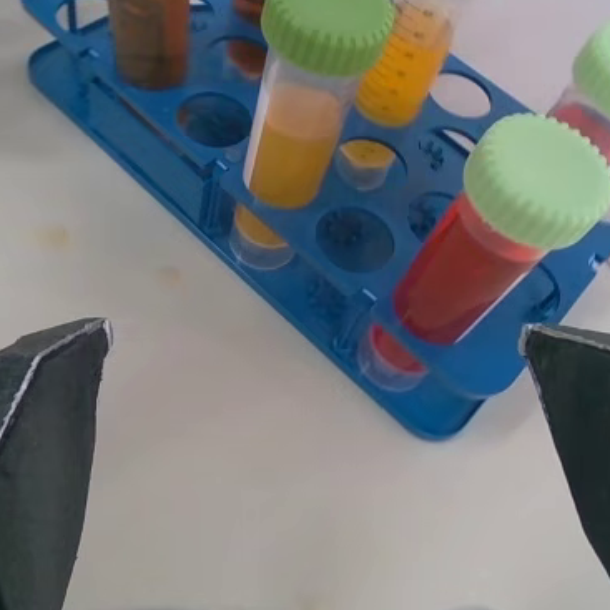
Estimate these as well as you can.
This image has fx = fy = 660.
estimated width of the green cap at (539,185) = 0.034 metres
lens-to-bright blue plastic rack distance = 0.238 metres
